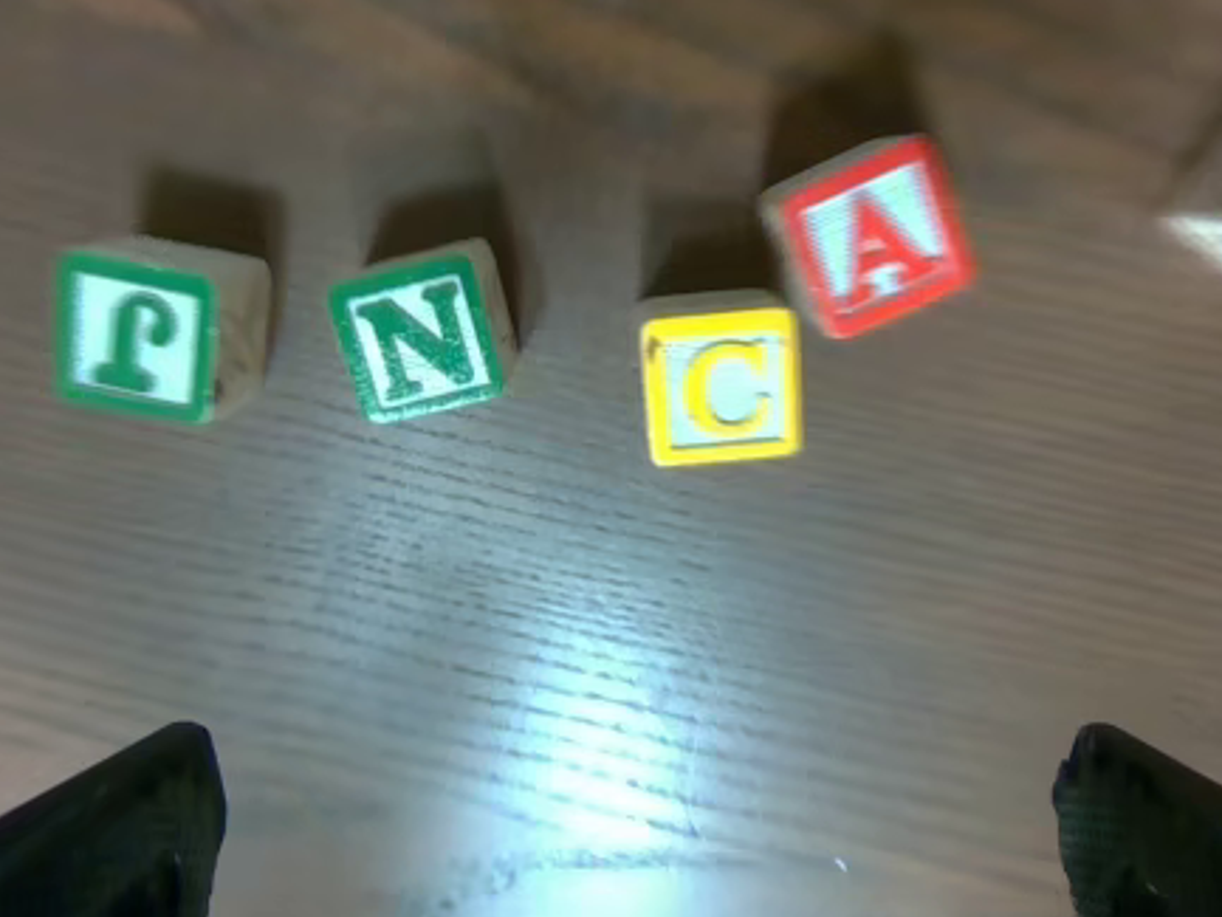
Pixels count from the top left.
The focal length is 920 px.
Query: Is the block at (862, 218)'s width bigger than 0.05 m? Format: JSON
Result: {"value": false}
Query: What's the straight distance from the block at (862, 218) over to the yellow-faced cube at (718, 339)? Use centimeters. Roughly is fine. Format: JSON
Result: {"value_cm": 4}
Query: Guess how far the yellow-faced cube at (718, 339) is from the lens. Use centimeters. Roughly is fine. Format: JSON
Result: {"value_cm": 18}
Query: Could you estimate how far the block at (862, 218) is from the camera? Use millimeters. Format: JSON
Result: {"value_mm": 172}
